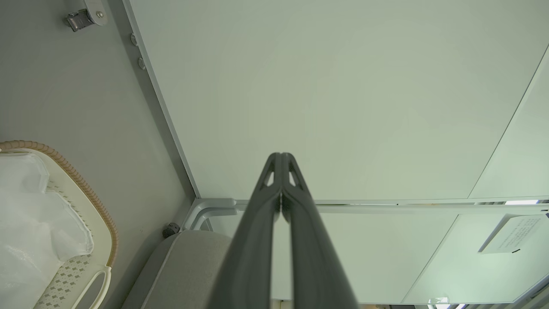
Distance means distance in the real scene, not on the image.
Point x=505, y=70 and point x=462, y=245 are eighty-two centimetres apart.
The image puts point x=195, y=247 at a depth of sixty-five centimetres.
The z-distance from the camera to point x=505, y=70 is fifty-three centimetres.
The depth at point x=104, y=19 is forty-six centimetres.
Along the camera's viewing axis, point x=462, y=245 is ninety-three centimetres out.
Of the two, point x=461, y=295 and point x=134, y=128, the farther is point x=461, y=295.
